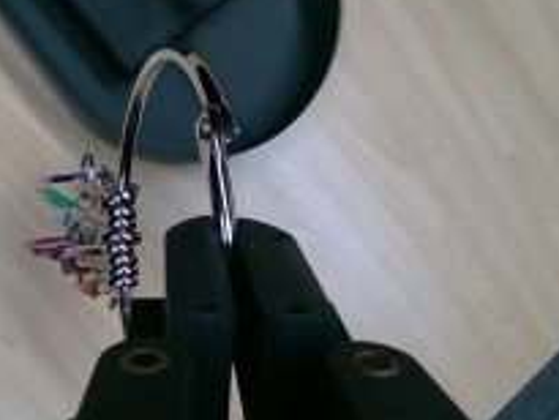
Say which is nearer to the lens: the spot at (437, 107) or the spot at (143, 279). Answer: spot at (143, 279)
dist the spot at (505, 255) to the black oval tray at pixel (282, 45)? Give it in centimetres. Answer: 19.1
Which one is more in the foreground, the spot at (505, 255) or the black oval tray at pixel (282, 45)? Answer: black oval tray at pixel (282, 45)
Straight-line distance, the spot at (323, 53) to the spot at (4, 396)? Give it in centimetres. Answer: 23.7
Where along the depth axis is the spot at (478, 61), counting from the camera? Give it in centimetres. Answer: 38.2
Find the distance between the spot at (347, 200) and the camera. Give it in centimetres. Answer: 34.8
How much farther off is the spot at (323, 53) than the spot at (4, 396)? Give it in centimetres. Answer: 4.1
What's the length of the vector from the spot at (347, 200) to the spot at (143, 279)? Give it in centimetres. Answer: 12.5
